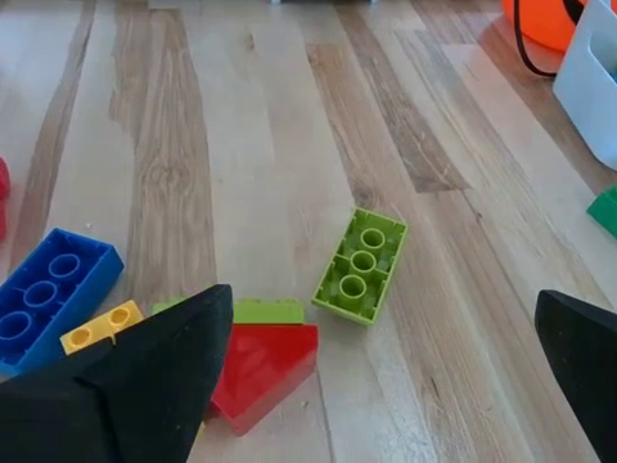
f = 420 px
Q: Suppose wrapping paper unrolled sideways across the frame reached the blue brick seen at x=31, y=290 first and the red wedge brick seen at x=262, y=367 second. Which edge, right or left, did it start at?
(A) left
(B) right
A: (A)
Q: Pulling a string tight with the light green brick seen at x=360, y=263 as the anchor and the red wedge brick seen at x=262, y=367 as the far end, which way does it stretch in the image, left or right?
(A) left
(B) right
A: (A)
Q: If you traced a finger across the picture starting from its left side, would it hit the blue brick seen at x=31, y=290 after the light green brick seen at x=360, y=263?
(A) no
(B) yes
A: (A)
